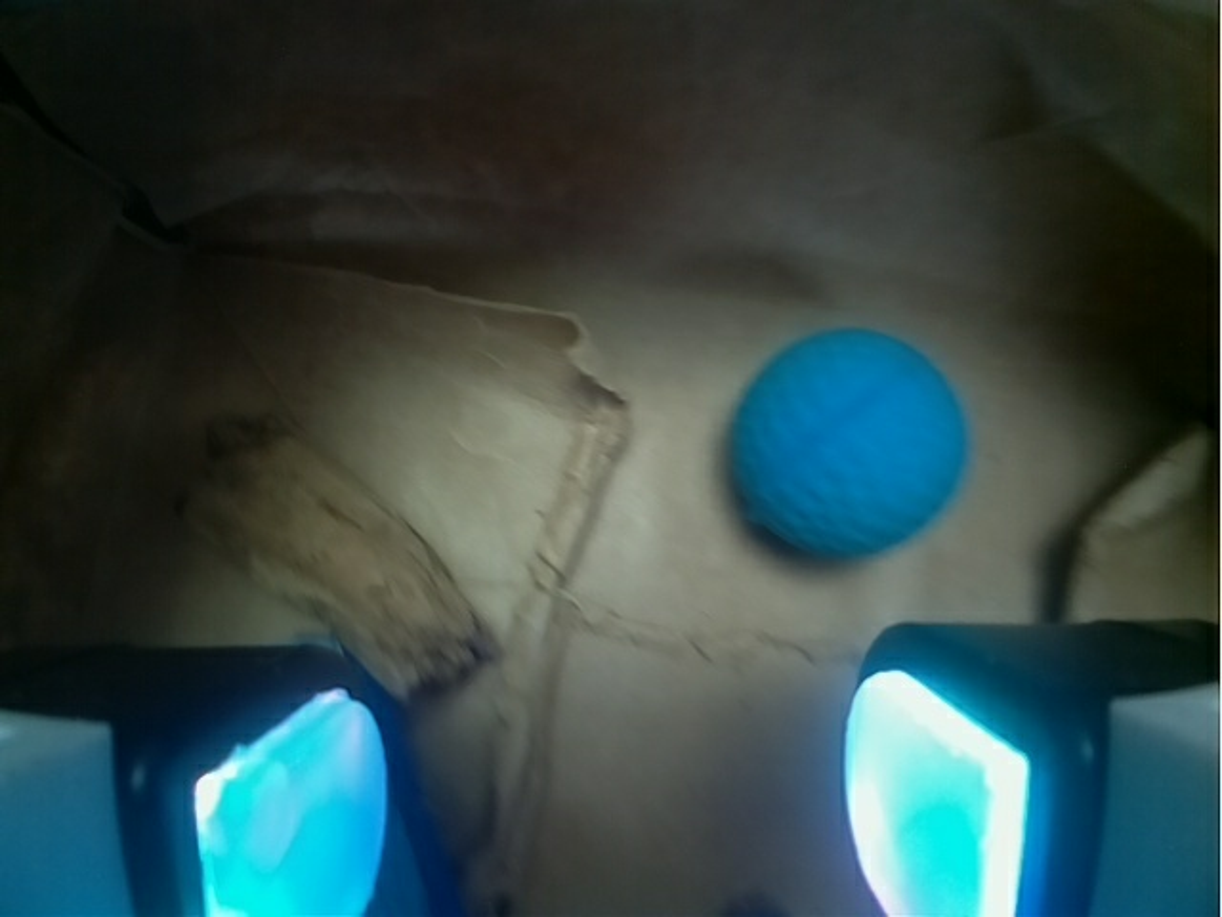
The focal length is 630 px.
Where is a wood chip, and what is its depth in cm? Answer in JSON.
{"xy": [337, 547], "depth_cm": 9.9}
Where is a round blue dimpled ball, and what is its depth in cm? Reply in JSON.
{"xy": [852, 440], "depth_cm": 9.9}
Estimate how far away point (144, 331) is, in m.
0.115
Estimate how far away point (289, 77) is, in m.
0.090
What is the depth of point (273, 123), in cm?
9.7
